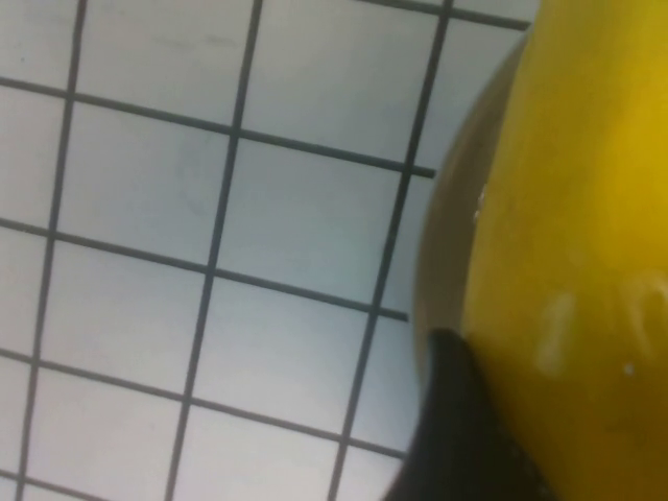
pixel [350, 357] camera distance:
183 millimeters
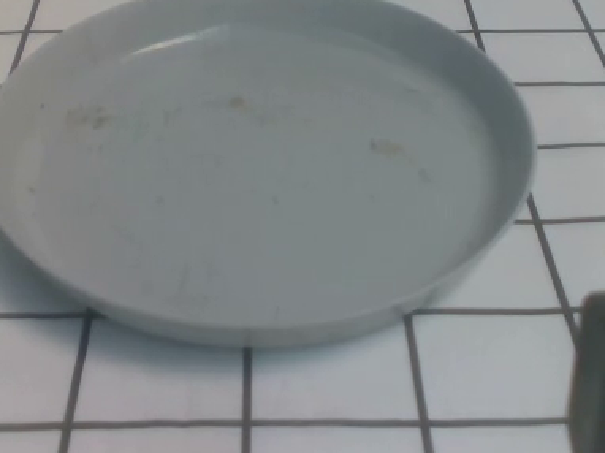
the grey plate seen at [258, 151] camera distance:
358 millimeters
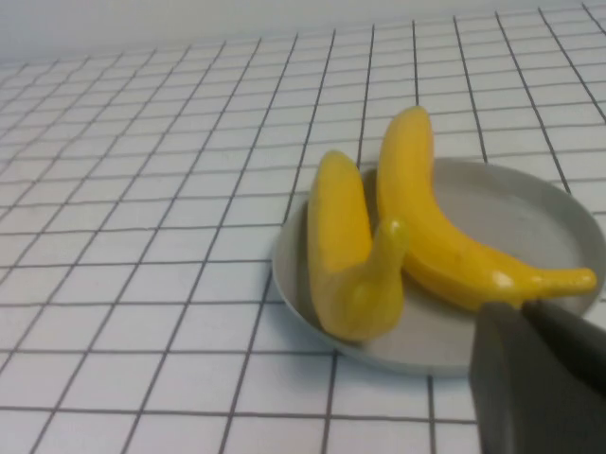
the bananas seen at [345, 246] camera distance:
313 millimeters
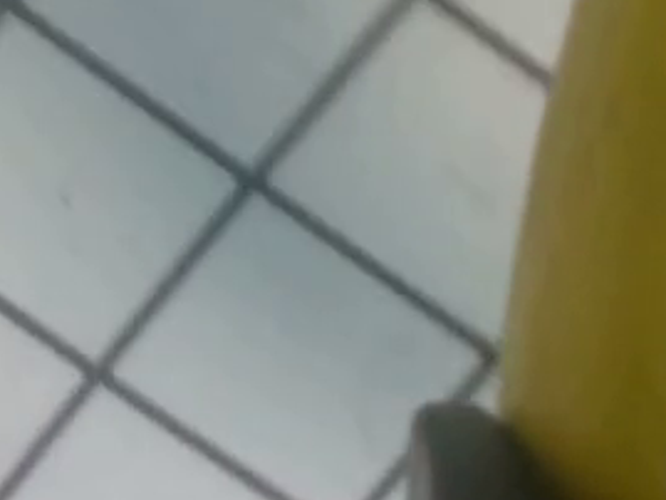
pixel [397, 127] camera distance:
238 millimeters
